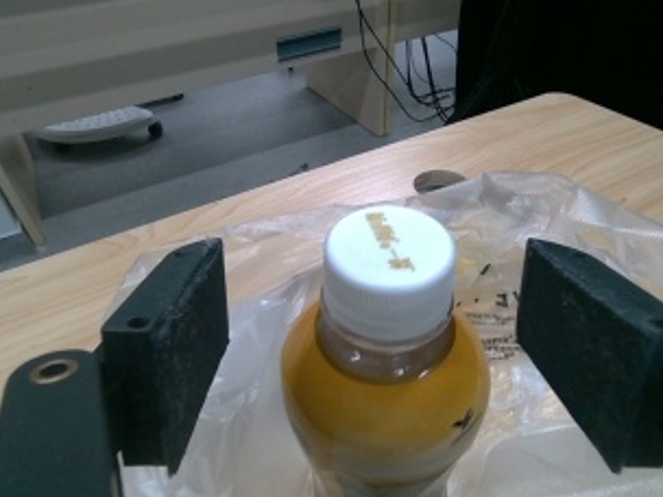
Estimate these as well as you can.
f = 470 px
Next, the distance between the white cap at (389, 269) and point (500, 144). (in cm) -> ~41.3 cm
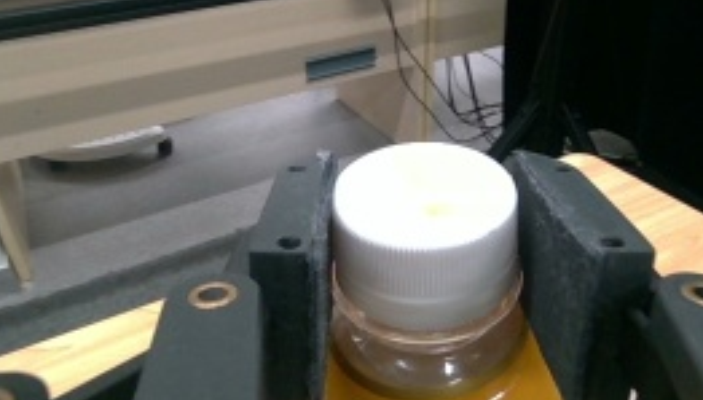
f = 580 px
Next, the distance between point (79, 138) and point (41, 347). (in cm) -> ~100.9 cm
